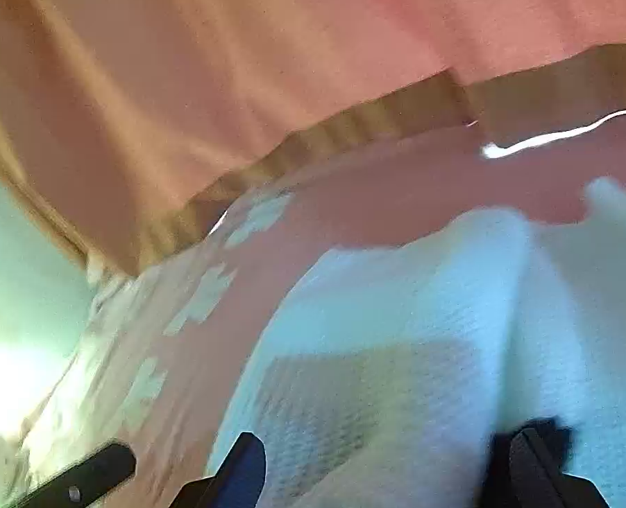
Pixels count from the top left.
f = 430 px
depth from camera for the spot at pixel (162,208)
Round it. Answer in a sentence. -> The camera sees the spot at pixel (162,208) at a depth of 65 centimeters.
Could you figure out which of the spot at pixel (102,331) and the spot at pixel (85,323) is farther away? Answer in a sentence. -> Comparing the spot at pixel (85,323) and the spot at pixel (102,331), the more distant object is the spot at pixel (85,323).
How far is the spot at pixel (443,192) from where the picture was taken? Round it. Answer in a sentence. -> The photo places the spot at pixel (443,192) at a depth of 40 centimeters.
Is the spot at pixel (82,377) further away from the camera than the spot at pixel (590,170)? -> yes
